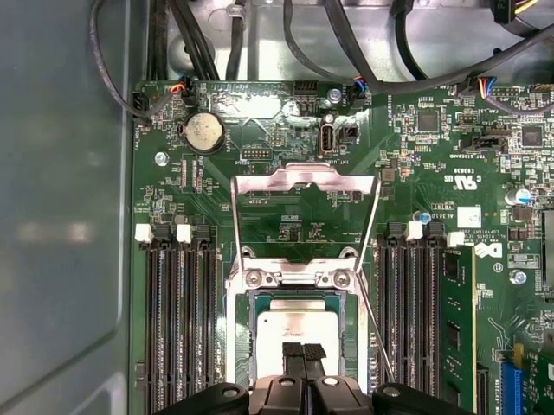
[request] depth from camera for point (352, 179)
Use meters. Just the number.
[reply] 0.140
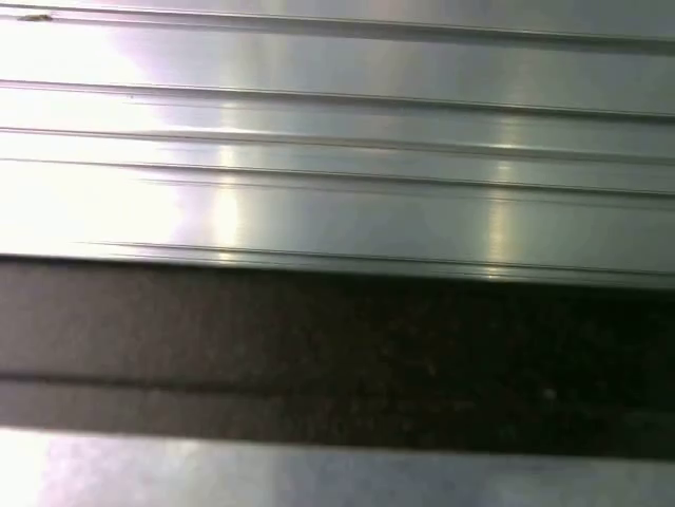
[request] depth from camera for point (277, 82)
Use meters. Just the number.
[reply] 0.204
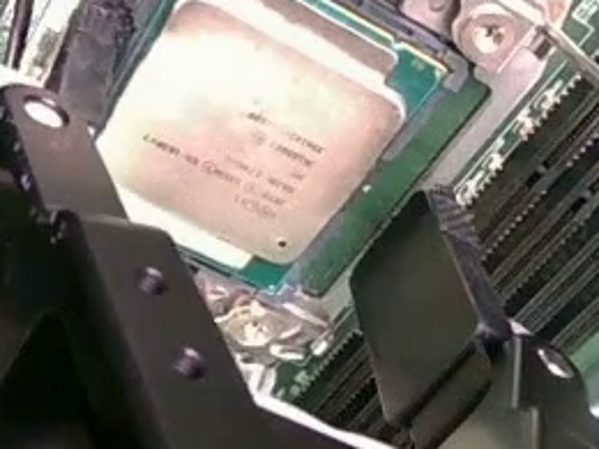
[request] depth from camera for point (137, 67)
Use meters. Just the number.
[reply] 0.143
